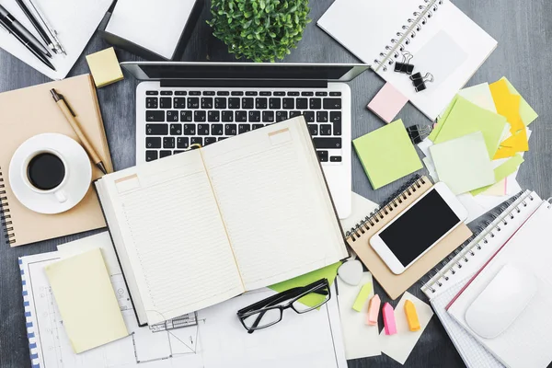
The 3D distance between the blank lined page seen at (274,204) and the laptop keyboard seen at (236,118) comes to 13.8 cm.
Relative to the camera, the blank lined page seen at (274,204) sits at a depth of 97.5 cm.
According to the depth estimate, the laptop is 101.2 cm from the camera.
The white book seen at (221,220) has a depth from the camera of 96.8 cm.
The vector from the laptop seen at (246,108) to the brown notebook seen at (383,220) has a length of 25.6 cm.
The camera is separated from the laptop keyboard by 101.1 cm.
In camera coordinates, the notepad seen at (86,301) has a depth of 100.1 cm.
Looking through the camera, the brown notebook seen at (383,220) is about 103.0 cm away.
